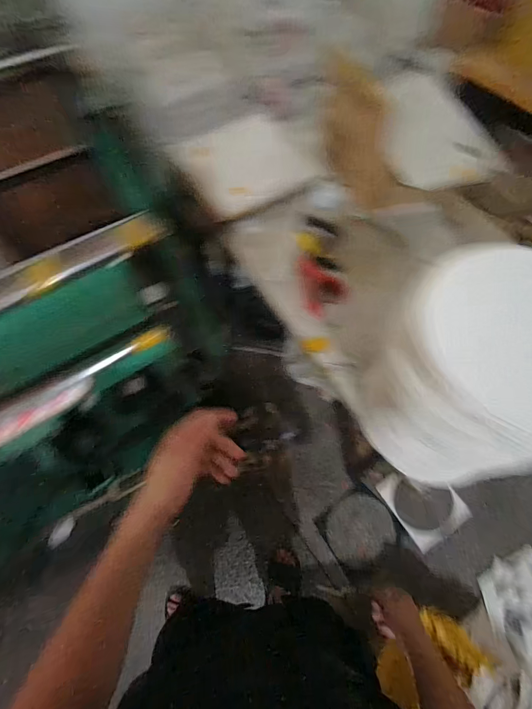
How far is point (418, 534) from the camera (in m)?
1.41
